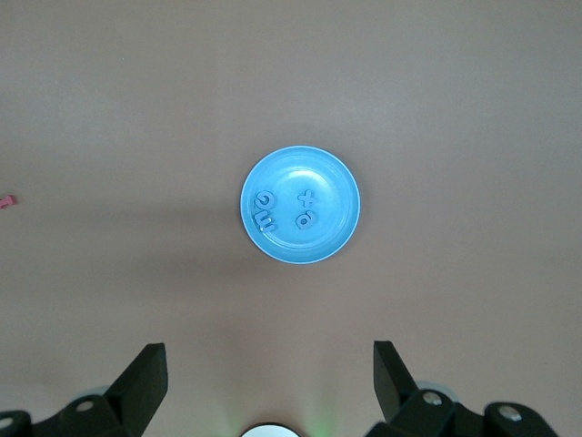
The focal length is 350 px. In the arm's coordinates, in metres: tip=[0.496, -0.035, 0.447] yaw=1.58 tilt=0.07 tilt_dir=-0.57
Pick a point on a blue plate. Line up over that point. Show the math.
Blue plate: at (300, 198)
Spot straight below the gripper: (294, 208)
Error right in the picture: about 0.011 m
Error up in the picture: about 0.018 m
Picture right, in the arm's axes = (cos(yaw), sin(yaw)) = (cos(1.58), sin(1.58)) = (-0.009, 1.000)
Picture up, in the arm's axes = (-sin(yaw), cos(yaw)) = (-1.000, -0.009)
Move = error right * picture right + error up * picture up = 0.011 * (-0.009, 1.000) + 0.018 * (-1.000, -0.009) = (-0.018, 0.011) m
Target = tip + move = (0.496, -0.035) + (-0.018, 0.011) = (0.478, -0.024) m
Distance to move = sqrt((-0.018)^2 + 0.011^2) = 0.021 m
Already lined up (within 0.02 m)? 0.021 >= 0.02, so no
